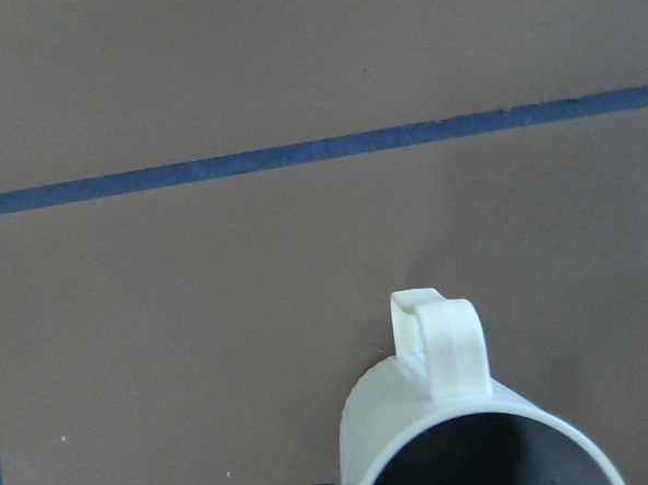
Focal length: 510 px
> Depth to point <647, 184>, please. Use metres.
0.242 metres from the camera.
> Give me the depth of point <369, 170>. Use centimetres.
Estimated at 24.2 centimetres.
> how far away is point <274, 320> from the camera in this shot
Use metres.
Approximately 0.240 metres.
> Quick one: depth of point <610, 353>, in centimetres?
24.1 centimetres, roughly.
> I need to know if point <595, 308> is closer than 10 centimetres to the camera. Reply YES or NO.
NO
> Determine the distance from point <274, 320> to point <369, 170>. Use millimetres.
I'd say 84 millimetres.
